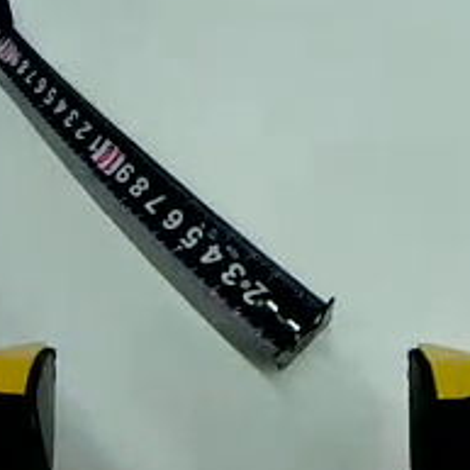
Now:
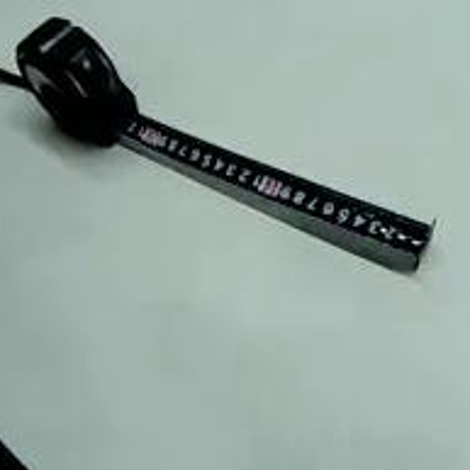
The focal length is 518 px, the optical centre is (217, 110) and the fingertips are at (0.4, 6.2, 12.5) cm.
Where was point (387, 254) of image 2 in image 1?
[237, 330]
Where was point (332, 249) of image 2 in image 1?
[166, 286]
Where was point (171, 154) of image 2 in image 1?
[17, 78]
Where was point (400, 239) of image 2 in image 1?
[268, 310]
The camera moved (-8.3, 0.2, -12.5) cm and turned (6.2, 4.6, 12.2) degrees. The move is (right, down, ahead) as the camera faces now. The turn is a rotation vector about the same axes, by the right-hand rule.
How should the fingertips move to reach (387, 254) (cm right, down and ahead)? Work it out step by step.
In image 1: (237, 330)
Lens distortion: noticeable, but triangulation still works here
Without the rotation = (237, 330) rotated by (-6.2, -4.6, -12.2) degrees = (250, 393)
Disparity in y = 393 − 254 = 139 px
Pixels from centre = 393 − 110 = 283 px
Depth = (focal length × move down − pixels from centre × move ahead) ÷ disparity = (518 × 0.2 − 283 × (-12.5)) ÷ 139 = (103.6 − (-3537.5)) ÷ 139 = 3641.1 ÷ 139 = 26.2 cm
Right of the camera ≈ 9.2 cm
Down from the camera ≈ 7.8 cm
From the fingertips = (right, down, depth) − fingertips = (9.2, 7.8, 26.2) − (0.4, 6.2, 12.5) = (8.8, 1.6, 13.7) cm
Between the fingers? no
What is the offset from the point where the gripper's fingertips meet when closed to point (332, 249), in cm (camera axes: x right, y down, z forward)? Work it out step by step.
In image 1: (166, 286)
Lens distortion: small
Without the rotation = (166, 286) rotated by (-6.2, -4.6, -12.2) degrees = (167, 364)
Disparity in x = 167 − 332 = -165 px
Pixels from centre = 167 − 217 = -50 px
Depth = (focal length × move right − pixels from centre × move ahead) ÷ disparity = (518 × (-8.3) − (-50) × (-12.5)) ÷ (-165) = (-4299.4 − 625) ÷ (-165) = -4924.4 ÷ (-165) = 29.8 cm
Right of the camera ≈ 6.9 cm
Down from the camera ≈ 8.4 cm
From the fingertips = (right, down, depth) − fingertips = (6.9, 8.4, 29.8) − (0.4, 6.2, 12.5) = (6.5, 2.2, 17.3) cm
Between the fingers? no
